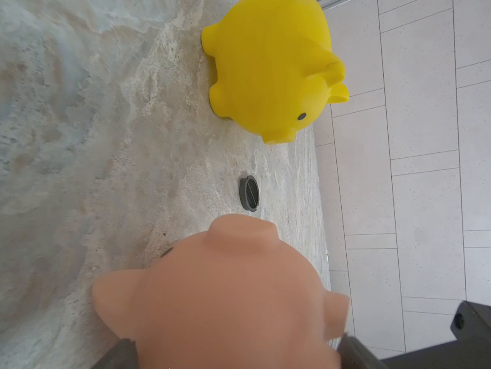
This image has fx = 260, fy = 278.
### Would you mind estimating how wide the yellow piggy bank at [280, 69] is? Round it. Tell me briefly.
Maybe 0.11 m.

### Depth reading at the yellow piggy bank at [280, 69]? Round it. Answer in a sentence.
The depth is 0.20 m.

